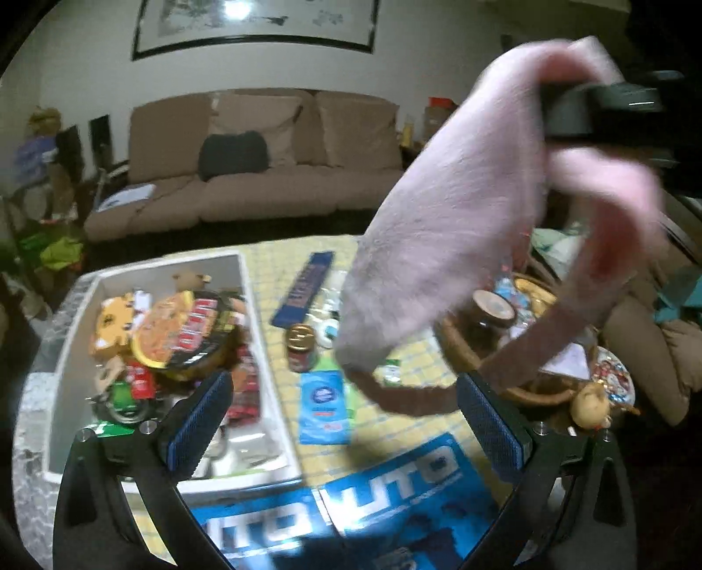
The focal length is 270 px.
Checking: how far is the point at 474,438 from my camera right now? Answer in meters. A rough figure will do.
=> Depth: 0.33 m.
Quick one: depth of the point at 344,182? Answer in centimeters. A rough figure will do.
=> Its depth is about 131 cm.
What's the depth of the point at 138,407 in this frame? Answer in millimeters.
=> The camera is 258 mm from the point at 138,407.
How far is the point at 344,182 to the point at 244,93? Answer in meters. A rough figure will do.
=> Around 0.97 m, point to point.
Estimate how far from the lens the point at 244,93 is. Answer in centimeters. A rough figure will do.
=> It's 131 cm away.
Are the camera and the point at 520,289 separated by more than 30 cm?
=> Yes.
